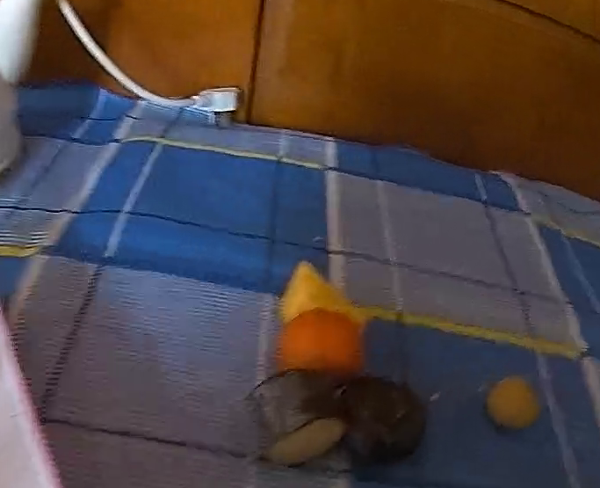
viewer distance to the point at column 190, row 413 (metres): 0.226
distance from camera to the point at column 333, row 393 (metres): 0.218
the point at column 283, row 71 to the point at column 333, row 393 straight line (metres): 0.338
the point at column 517, row 154 depth from viewpoint (metres): 0.513
